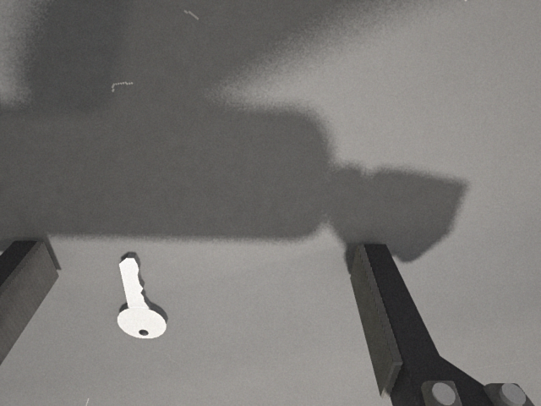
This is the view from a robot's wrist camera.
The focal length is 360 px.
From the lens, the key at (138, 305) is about 13.6 cm away.
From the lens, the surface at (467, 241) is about 12.2 cm away.
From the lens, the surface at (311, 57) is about 8.9 cm away.
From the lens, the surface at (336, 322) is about 14.6 cm away.
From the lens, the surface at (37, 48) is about 8.8 cm away.
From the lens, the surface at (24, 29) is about 8.6 cm away.
